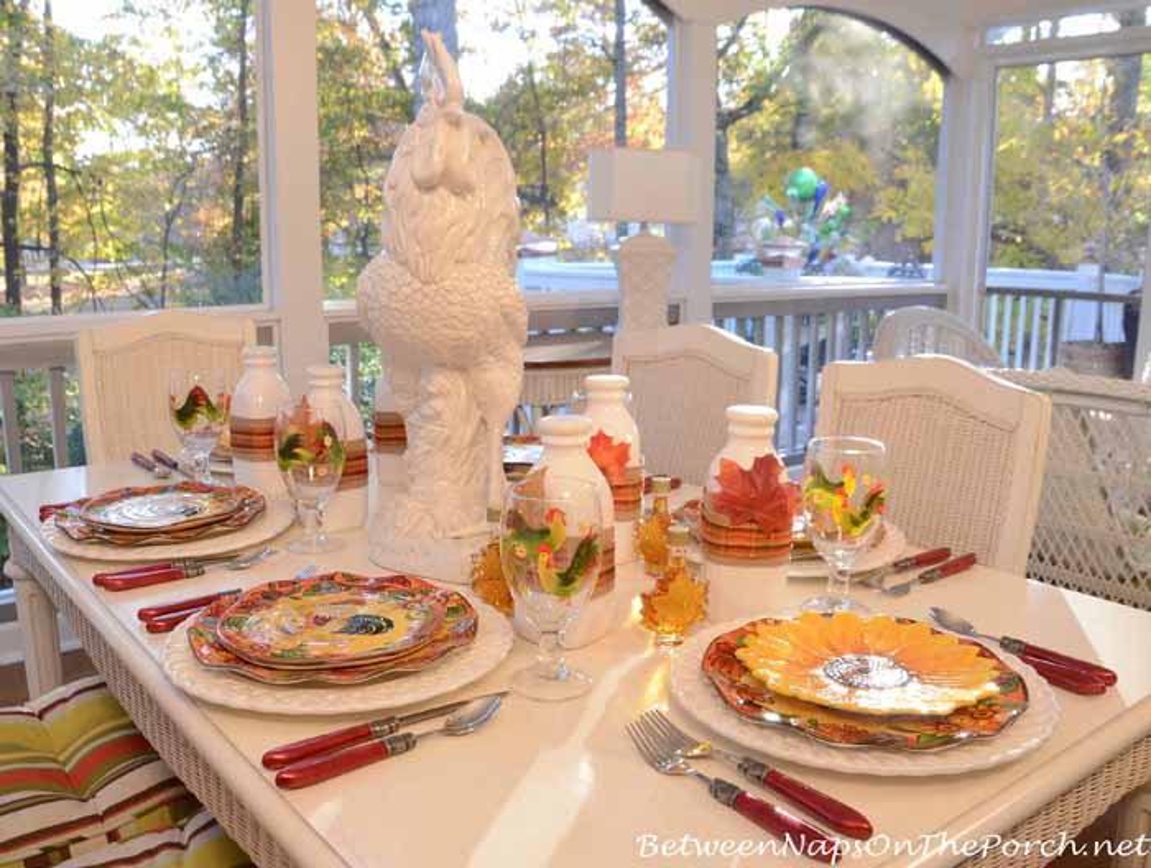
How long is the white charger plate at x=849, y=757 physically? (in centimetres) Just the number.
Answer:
30.5
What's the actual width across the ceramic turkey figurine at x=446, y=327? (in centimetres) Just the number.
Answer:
18.0
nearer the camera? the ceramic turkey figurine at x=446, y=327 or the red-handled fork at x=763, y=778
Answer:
red-handled fork
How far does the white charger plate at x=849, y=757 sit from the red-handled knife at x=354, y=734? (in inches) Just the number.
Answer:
16.0
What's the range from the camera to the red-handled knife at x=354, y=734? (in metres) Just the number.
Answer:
1.367
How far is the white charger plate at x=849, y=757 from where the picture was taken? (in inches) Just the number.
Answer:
51.7
